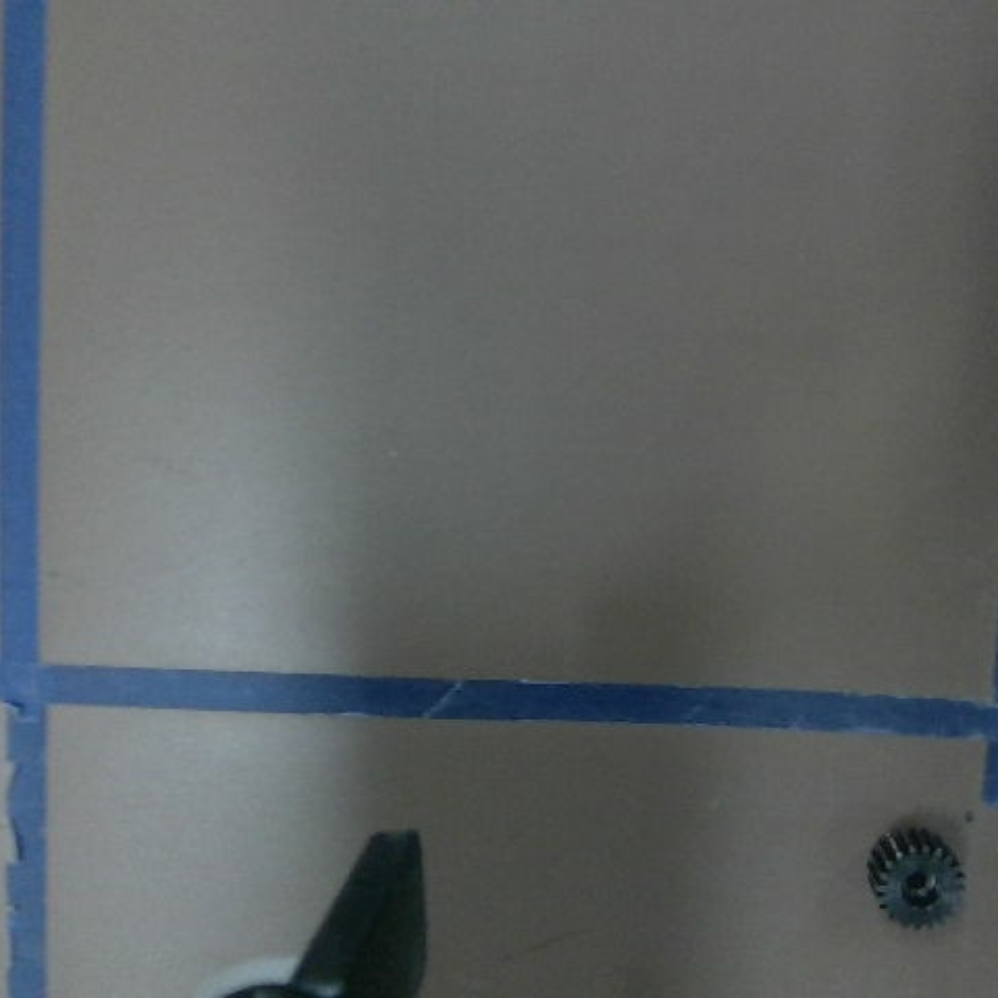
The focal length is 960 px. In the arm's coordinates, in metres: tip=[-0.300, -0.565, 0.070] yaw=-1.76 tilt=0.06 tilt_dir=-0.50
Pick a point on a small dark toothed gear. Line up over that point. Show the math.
Small dark toothed gear: at (913, 868)
Going straight down, the gripper lands at: (682, 716)
Error right in the picture ≈ 0.056 m
Error up in the picture ≈ -0.038 m
Picture right, in the arm's axes = (cos(yaw), sin(yaw)) = (cos(-1.76), sin(-1.76)) = (-0.188, -0.982)
Picture up, in the arm's axes = (-sin(yaw), cos(yaw)) = (0.982, -0.188)
Move = error right × picture right + error up × picture up = 0.056 × (-0.188, -0.982) + (-0.038) × (0.982, -0.188) = (-0.048, -0.048) m
Target = tip + move = (-0.300, -0.565) + (-0.048, -0.048) = (-0.348, -0.613) m
Length of the move = √((-0.048)² + (-0.048)²) = 0.068 m
Lined up before the move (within 0.02 m)? 0.068 ≥ 0.02, so no
